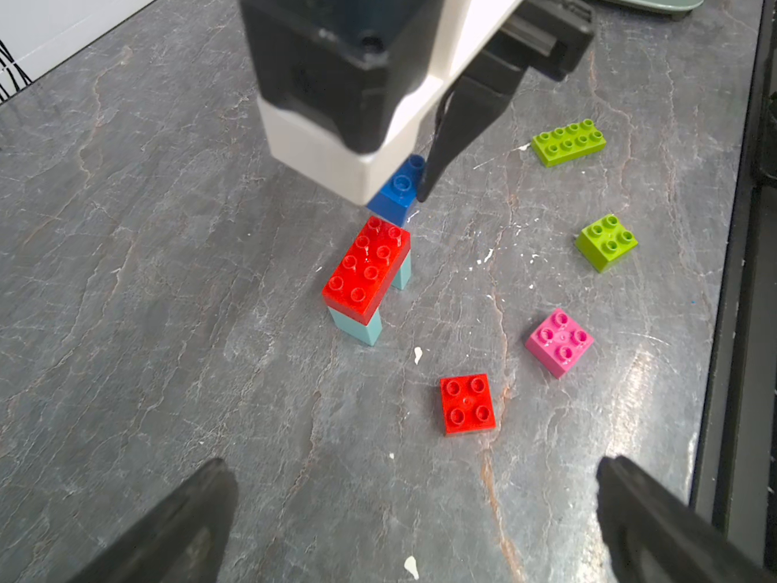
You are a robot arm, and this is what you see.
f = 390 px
Q: If the robot turns its camera a little to the right, does the long lime green brick near <575, 140> move toward the middle of the view?
(A) no
(B) yes
A: B
Q: If the robot must leave behind whichever item appears nearer the top of the photo, which of the pink brick near <559, 342> or the long lime green brick near <575, 140> does it take?
(A) the long lime green brick
(B) the pink brick
A: B
